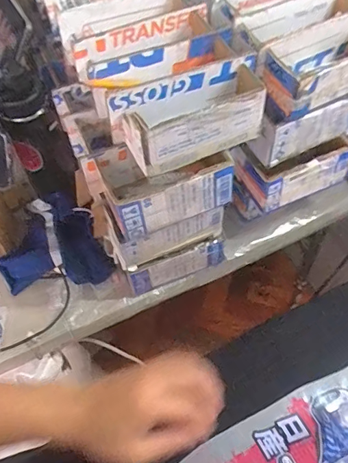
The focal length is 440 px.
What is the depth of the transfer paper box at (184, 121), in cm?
50.2
